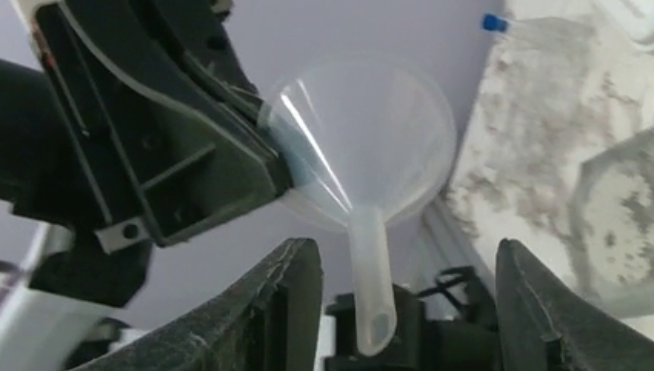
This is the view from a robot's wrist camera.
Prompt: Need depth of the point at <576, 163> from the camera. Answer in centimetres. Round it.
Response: 50 cm

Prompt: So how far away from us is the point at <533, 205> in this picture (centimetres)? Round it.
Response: 56 cm

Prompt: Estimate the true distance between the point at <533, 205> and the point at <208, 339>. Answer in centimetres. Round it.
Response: 51 cm

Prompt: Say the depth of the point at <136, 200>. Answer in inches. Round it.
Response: 11 in

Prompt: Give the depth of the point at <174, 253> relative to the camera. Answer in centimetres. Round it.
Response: 83 cm

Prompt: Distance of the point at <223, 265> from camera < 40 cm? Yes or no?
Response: no

